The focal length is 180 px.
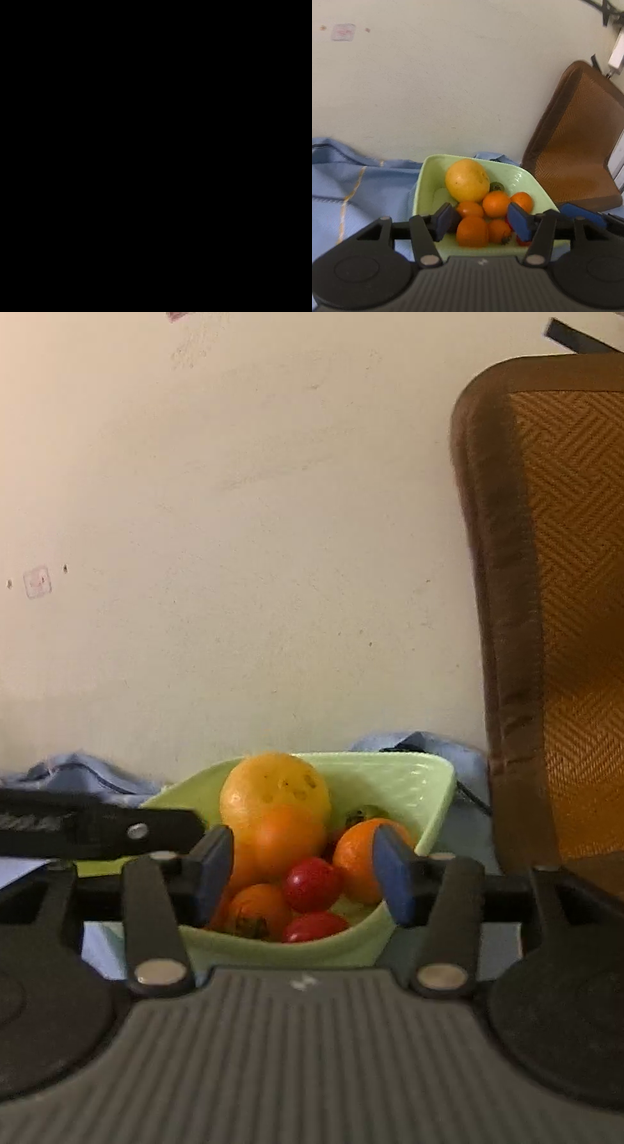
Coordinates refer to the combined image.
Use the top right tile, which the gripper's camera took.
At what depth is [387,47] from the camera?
191 mm

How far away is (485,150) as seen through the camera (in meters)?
0.33

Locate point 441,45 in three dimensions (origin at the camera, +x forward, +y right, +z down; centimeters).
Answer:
(21.2, -3.9, -15.1)

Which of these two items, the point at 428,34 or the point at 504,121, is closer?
the point at 428,34

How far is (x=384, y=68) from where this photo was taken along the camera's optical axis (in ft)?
0.68

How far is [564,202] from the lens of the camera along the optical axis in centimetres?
30.2

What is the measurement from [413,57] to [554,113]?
0.831 ft

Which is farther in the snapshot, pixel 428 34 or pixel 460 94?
pixel 460 94

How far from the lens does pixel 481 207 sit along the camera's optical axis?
0.22 metres

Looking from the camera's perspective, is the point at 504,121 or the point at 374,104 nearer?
the point at 374,104

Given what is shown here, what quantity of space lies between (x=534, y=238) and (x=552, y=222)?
0.02 meters

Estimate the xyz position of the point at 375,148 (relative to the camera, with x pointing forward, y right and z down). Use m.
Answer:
(0.267, -0.154, -0.015)

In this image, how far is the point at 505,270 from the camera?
0.05 meters

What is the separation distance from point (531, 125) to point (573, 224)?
267 millimetres

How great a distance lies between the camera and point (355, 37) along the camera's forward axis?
0.17m

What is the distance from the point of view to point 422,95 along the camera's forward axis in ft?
0.81

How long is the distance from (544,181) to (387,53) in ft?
1.21
